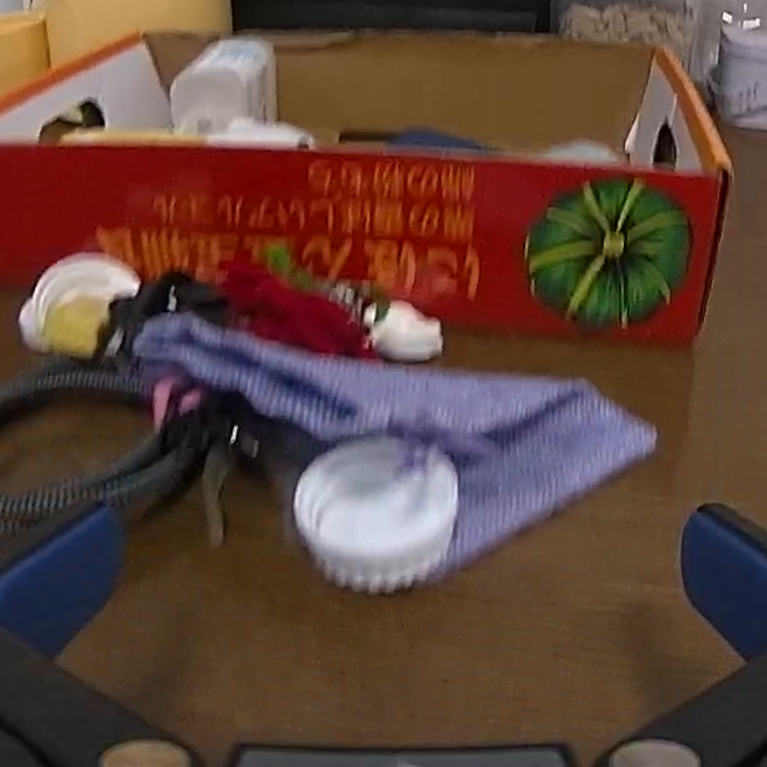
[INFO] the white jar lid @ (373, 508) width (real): 4.0 cm.
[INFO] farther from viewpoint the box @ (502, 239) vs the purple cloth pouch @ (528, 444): The box.
